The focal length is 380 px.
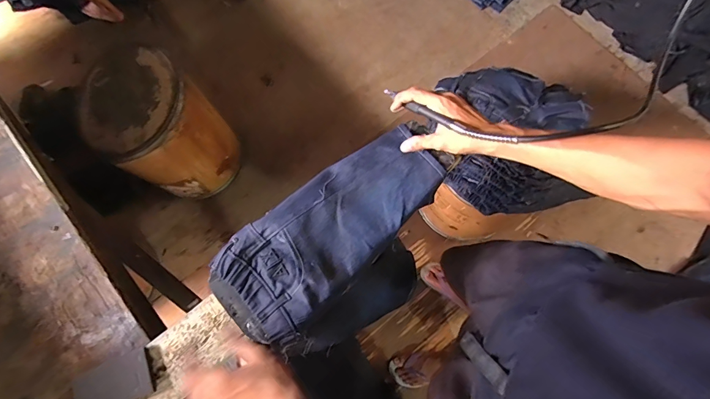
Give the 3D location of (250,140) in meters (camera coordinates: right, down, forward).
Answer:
(-0.466, -0.264, 1.697)

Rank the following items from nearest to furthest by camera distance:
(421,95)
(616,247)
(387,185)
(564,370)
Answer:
(564,370)
(421,95)
(387,185)
(616,247)

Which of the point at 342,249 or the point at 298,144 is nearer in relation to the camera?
the point at 342,249

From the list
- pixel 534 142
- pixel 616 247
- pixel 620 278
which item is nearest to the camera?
pixel 620 278

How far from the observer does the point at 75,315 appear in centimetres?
62.1

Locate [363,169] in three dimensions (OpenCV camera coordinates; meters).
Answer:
(0.014, -0.051, 0.634)

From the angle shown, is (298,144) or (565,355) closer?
(565,355)

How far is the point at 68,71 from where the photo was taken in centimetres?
201.7

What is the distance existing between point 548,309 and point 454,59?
1.677 m

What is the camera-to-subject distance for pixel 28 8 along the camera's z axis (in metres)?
1.908

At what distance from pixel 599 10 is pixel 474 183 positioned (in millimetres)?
1520

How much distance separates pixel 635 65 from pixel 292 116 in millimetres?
1690

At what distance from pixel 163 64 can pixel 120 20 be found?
1.137 m

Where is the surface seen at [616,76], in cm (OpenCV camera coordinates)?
(126.4, -59.3, 183.5)

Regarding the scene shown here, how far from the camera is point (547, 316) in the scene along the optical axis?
41.8 centimetres

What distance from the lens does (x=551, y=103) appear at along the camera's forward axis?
3.645 ft

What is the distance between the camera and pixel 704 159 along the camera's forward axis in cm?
35.1

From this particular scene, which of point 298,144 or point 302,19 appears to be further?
point 302,19

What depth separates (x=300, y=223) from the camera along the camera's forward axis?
594 mm

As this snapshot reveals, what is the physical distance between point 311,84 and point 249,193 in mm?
590

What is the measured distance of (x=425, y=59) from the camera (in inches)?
73.70

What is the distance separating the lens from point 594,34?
1911mm

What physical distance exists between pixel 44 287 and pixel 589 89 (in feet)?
7.417
